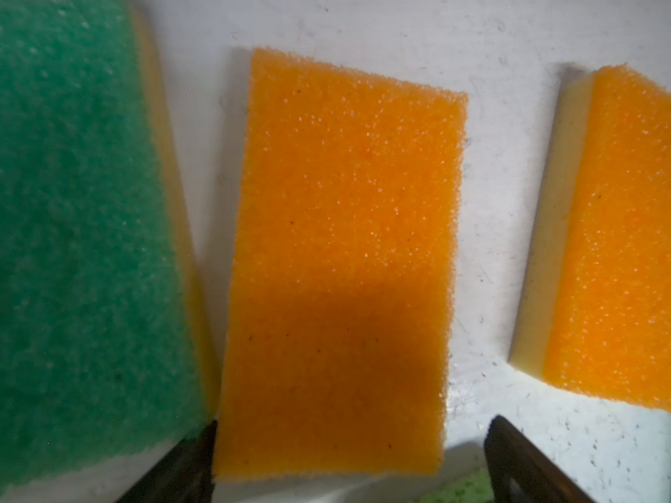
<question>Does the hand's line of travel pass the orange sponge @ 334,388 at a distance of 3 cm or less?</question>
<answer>yes</answer>
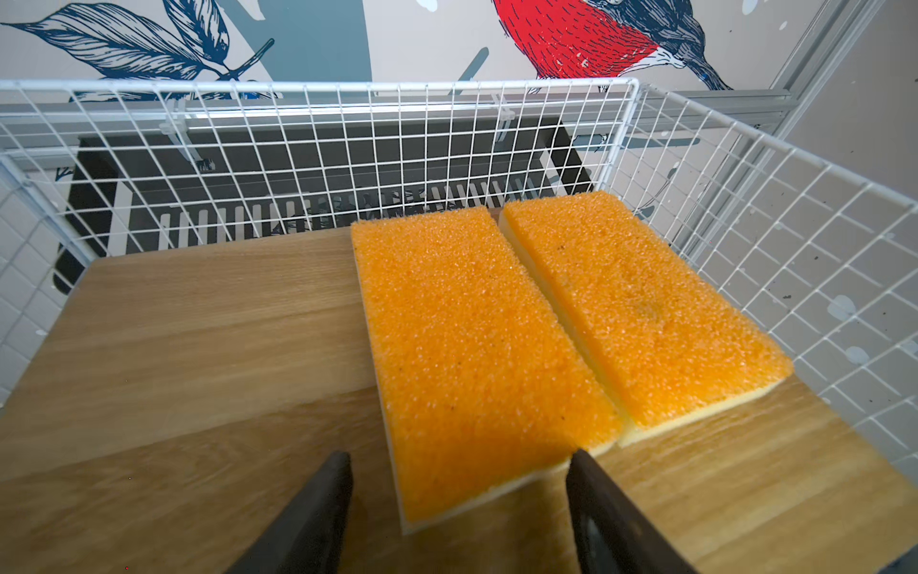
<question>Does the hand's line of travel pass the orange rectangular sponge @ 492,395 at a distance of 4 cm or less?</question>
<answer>yes</answer>
